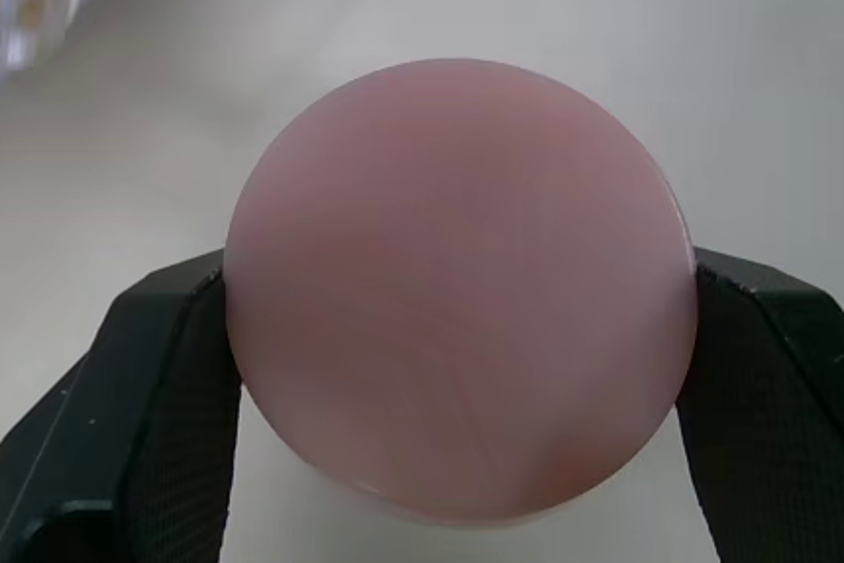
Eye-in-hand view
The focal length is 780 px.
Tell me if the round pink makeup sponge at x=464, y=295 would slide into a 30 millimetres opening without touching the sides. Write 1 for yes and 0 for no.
0
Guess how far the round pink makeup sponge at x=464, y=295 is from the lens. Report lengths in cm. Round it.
About 8 centimetres
